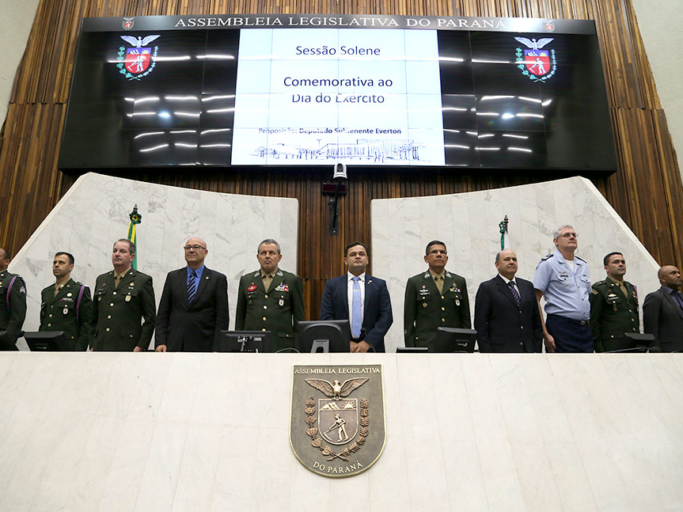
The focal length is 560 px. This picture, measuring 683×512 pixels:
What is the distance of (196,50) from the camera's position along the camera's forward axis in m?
6.12

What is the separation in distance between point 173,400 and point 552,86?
5383mm

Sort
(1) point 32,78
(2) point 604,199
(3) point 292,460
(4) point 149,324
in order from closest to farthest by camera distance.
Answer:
(3) point 292,460 → (4) point 149,324 → (2) point 604,199 → (1) point 32,78

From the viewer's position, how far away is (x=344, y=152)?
5.78 meters

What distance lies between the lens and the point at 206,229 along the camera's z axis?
5.46 metres

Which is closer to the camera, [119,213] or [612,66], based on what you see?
[119,213]

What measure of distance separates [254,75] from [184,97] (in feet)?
2.56

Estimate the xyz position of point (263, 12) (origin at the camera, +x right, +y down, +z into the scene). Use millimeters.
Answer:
(-900, -2826, 6467)

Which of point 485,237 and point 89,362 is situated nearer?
point 89,362

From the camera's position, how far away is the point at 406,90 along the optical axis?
5.96 m

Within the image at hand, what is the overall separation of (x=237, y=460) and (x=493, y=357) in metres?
1.12

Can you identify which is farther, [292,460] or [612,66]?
[612,66]

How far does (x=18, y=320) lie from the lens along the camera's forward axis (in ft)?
11.9

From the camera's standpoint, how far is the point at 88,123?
5.88m

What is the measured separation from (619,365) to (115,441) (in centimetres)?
206

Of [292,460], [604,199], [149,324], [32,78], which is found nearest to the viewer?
[292,460]

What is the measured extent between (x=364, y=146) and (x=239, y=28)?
1987 mm

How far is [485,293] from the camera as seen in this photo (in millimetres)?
3187

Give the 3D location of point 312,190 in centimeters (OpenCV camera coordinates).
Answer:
(-31, -70, 592)

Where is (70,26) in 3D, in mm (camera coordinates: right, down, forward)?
(-3176, -2685, 6502)

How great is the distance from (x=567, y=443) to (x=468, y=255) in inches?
133

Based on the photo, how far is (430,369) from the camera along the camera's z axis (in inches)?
91.1

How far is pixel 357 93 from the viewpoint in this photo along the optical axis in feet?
19.5
